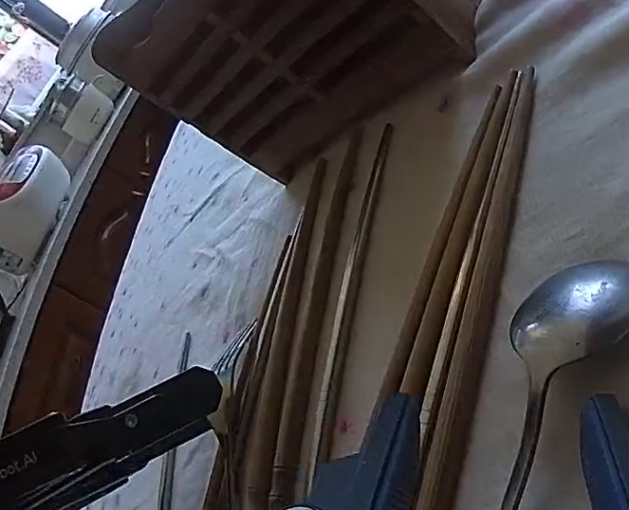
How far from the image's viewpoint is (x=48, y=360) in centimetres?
113.8

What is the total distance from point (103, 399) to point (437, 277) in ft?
1.247

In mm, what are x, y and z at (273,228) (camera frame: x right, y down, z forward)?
(-22, -14, 317)

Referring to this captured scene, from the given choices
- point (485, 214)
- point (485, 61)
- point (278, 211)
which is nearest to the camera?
point (485, 214)

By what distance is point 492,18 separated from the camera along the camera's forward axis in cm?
24.0

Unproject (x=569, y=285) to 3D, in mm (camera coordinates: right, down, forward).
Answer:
(60, 7, 128)

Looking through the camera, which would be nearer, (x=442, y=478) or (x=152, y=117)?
(x=442, y=478)

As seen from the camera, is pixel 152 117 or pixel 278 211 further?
pixel 152 117

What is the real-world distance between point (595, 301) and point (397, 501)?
65mm

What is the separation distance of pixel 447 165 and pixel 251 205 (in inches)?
6.94

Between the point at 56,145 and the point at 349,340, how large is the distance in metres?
1.918

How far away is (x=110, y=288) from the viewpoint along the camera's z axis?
1315 millimetres

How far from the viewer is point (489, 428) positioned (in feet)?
0.456

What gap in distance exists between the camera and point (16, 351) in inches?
43.15

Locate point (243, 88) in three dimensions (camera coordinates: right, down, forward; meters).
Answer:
(-0.038, -0.081, 0.283)

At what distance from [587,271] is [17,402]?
117.8cm

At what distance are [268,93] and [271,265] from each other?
0.280 feet

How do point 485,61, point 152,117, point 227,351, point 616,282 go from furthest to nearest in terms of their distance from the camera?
point 152,117 → point 227,351 → point 485,61 → point 616,282

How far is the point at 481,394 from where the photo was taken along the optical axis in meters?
0.147

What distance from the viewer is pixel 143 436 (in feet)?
0.677

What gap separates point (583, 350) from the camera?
0.119 meters

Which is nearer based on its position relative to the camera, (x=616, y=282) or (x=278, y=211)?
(x=616, y=282)

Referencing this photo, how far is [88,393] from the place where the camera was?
525mm
